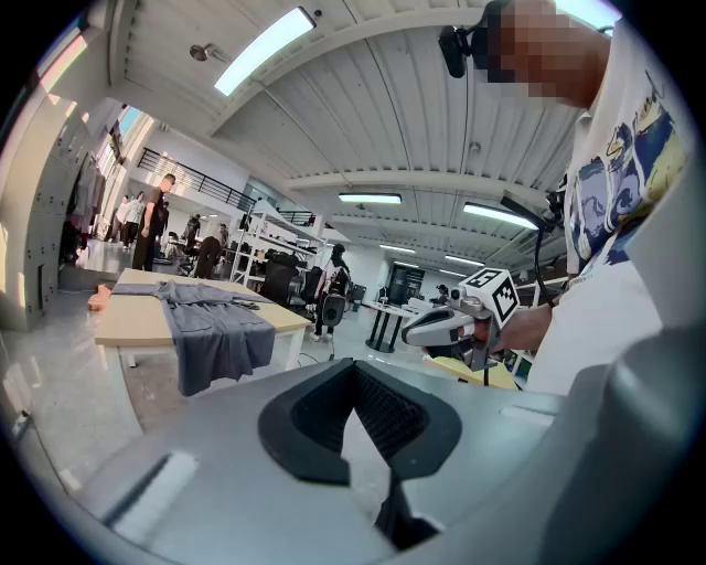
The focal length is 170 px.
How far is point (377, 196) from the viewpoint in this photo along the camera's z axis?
2583 mm

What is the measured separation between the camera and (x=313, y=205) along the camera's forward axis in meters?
4.216

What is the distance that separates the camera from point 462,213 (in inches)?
109.86

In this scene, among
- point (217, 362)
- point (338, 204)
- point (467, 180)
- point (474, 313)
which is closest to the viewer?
point (474, 313)

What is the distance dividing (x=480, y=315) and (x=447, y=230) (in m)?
4.259

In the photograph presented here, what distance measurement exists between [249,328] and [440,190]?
3097 millimetres

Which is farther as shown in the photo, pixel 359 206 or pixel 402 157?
pixel 359 206

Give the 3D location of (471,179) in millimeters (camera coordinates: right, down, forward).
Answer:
(1658, -1390, 1777)

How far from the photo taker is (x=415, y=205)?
3159 millimetres

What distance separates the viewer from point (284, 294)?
9.080 feet

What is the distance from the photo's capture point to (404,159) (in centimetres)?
198.1

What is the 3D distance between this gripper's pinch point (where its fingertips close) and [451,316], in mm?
185

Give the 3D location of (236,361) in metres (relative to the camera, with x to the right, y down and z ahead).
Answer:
(-0.466, 0.332, 0.568)

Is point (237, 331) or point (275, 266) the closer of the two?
point (237, 331)

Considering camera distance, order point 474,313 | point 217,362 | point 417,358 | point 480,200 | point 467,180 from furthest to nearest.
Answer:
point 417,358
point 480,200
point 467,180
point 217,362
point 474,313

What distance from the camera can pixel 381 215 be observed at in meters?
4.172

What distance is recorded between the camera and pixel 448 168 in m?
1.850

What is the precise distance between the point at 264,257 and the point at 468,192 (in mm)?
3663

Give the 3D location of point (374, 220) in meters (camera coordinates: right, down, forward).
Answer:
(0.663, -1.668, 4.405)

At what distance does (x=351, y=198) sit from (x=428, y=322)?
3055mm

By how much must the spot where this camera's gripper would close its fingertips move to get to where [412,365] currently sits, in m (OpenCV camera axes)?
(1.001, 1.343, 2.357)

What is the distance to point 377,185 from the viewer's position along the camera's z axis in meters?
2.810

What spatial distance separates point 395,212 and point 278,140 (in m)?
2.849

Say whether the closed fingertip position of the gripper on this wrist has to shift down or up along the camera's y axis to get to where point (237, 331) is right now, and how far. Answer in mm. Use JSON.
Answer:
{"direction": "down", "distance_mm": 154}

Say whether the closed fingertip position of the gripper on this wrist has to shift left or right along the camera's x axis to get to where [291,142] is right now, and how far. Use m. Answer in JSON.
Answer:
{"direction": "left", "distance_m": 0.928}

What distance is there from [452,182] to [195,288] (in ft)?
9.718

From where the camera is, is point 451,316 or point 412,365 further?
point 412,365
